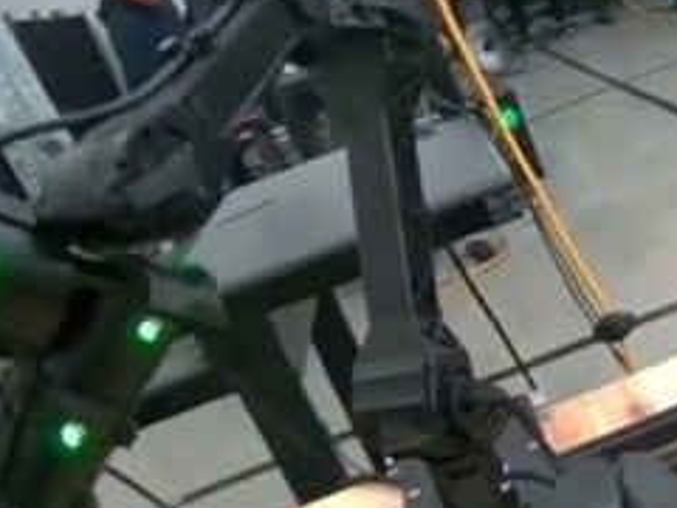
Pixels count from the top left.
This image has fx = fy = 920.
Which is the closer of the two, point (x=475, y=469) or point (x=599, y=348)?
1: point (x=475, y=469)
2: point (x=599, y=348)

1

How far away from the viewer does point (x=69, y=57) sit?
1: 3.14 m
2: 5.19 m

2

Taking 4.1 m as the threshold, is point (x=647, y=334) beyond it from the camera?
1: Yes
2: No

2

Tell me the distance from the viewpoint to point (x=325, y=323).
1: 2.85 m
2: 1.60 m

2

